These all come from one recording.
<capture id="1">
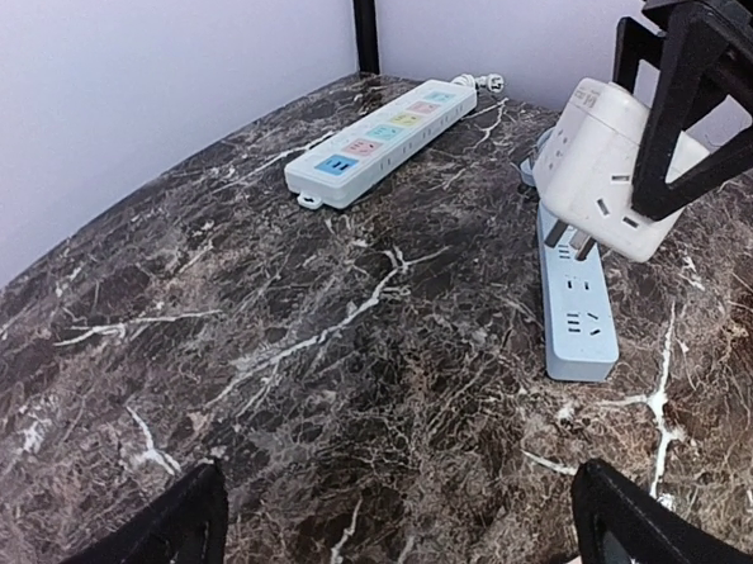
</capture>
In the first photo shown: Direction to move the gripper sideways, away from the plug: left.
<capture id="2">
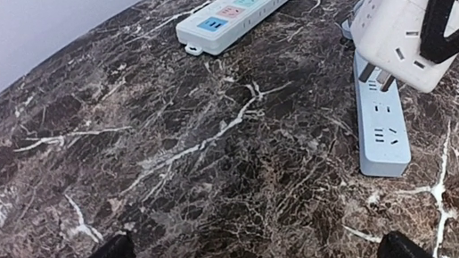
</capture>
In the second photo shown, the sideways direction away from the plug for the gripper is left.
